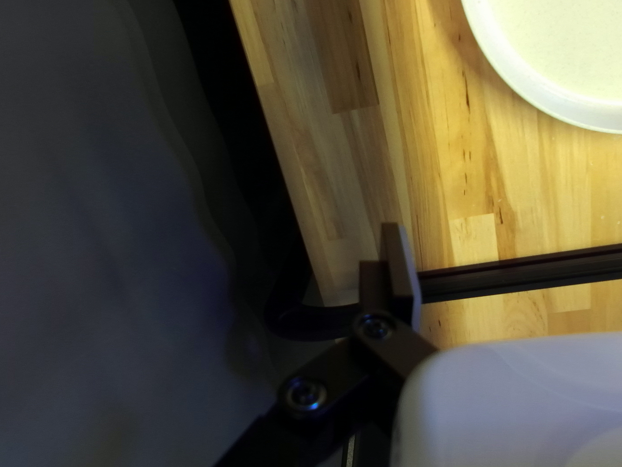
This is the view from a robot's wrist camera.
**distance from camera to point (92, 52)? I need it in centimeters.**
Approximately 34.0cm.

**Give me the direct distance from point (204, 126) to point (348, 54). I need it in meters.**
My estimate is 0.191m.

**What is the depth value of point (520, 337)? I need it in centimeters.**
Somewhere near 39.4cm.

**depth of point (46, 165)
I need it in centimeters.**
I'd estimate 29.3cm.

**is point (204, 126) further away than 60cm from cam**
no

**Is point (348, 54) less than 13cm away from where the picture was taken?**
no

